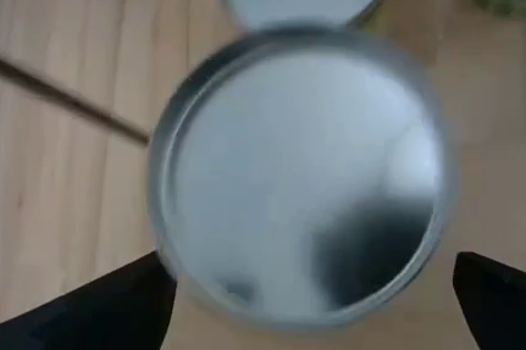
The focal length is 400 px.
Tell me how far into the scene the can sits, measured from the camera. No need to be exact.
Estimated at 3 inches.

Can the hand, opened 5 inches, get around the can? (Y/N)
Y

